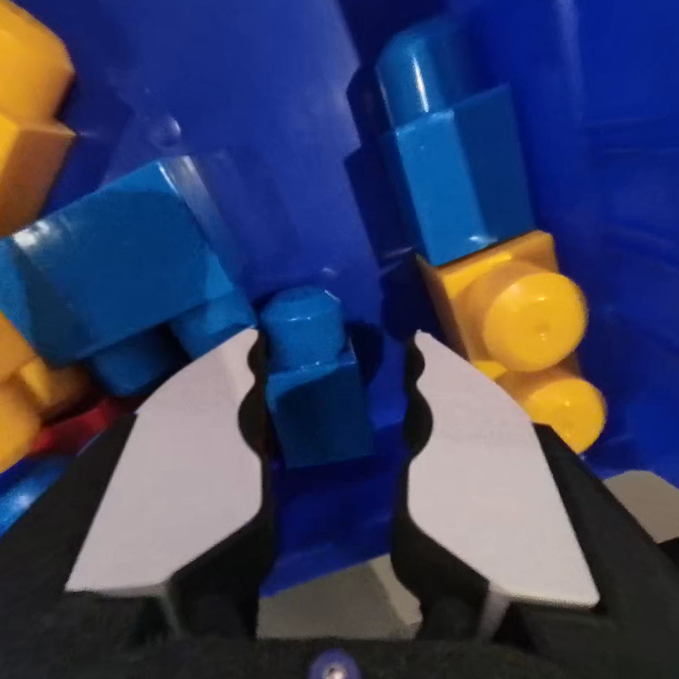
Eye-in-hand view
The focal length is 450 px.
### Is the gap between the camera and pixel (665, 6) smaller than 4.6 cm?
no

### Compute the depth of pixel (131, 256) in camera coordinates. Tell me briefly.
Looks like 12.4 cm.

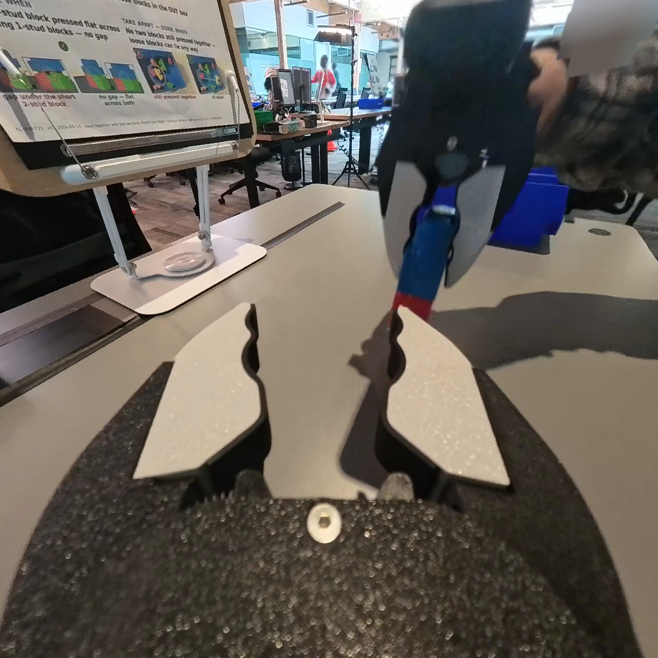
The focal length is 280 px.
### Is the gap between the camera and pixel (485, 474) smaller than 10 cm?
yes

### Compute the depth of pixel (38, 102) in camera coordinates. Tell me briefly.
Looks like 24.0 cm.

